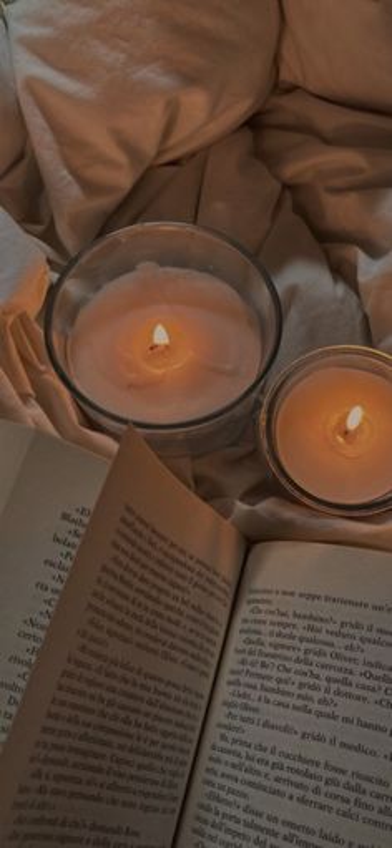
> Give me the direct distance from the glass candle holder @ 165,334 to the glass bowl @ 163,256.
5.2 cm.
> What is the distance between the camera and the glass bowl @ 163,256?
71.3 cm.
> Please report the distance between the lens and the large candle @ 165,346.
68.2 cm.
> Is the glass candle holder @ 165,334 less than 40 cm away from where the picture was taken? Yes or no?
No.
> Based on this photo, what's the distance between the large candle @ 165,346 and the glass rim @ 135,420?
4.3 cm.
